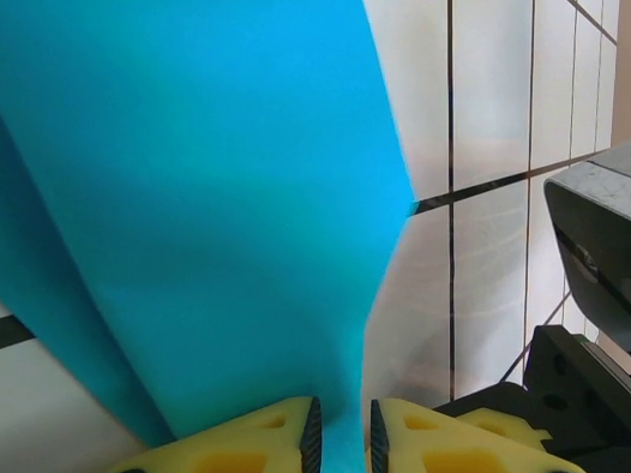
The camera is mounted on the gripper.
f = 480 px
I need to know: is the paper at column 198, row 172 nearer the camera than the spot at pixel column 472, row 47 is? Answer: Yes.
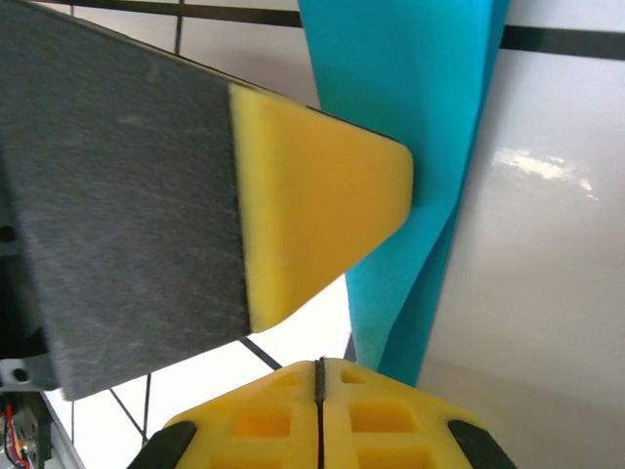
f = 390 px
I need to know: is the spot at pixel column 365, row 41 nearer the camera than the spot at pixel column 48, row 264 is? Answer: No.
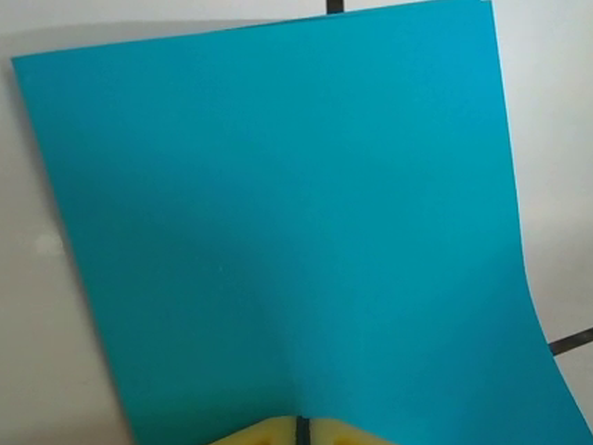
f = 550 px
I need to know: is the paper at column 298, row 228 nearer the camera than the spot at pixel column 473, row 121 is? Answer: Yes.
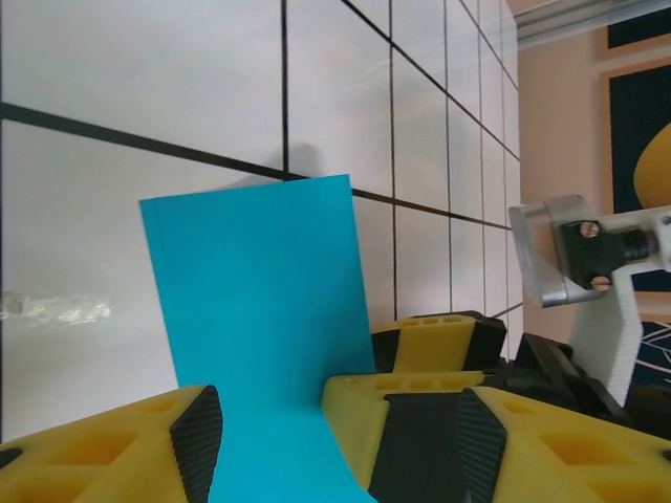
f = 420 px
I need to know: is the spot at pixel column 20, row 96 nearer the camera than the paper at column 262, row 304 is? Answer: Yes.
